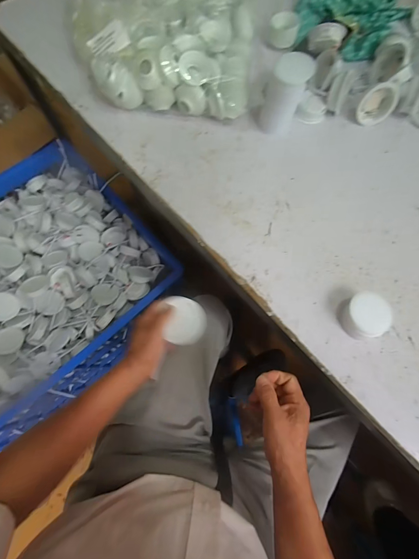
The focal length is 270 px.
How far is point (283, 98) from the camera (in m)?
0.462
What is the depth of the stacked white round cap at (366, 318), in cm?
41.5
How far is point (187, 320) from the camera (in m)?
0.424
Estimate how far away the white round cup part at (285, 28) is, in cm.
59.1
